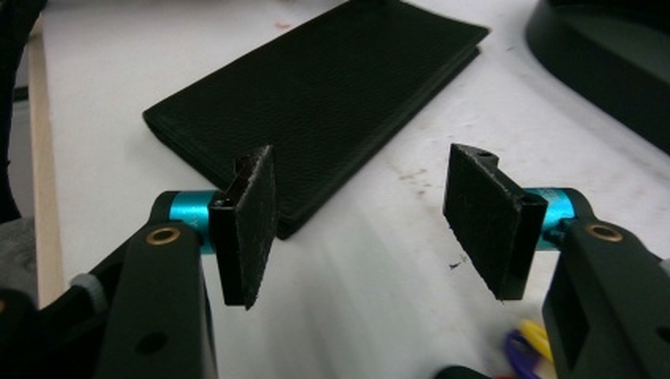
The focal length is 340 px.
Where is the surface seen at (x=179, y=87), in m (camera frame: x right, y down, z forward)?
(-0.089, -0.058, 0.196)

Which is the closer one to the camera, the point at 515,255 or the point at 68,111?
the point at 515,255

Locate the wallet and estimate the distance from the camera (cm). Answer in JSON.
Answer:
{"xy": [332, 87], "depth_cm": 19.0}

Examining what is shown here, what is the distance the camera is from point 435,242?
142 millimetres

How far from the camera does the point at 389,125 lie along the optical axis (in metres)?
0.17

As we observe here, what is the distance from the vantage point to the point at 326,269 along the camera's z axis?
132mm

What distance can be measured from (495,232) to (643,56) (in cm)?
26.4

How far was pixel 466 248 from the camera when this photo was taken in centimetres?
10.0

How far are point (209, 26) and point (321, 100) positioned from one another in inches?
4.70

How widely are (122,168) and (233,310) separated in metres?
0.09

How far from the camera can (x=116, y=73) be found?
0.20m

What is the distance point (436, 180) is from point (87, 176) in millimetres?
160

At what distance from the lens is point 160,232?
0.237ft

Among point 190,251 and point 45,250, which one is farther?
point 45,250

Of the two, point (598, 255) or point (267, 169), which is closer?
point (598, 255)

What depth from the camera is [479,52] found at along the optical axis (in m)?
0.23

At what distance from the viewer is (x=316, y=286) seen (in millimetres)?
128

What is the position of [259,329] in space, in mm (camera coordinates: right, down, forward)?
(-26, 48, 117)
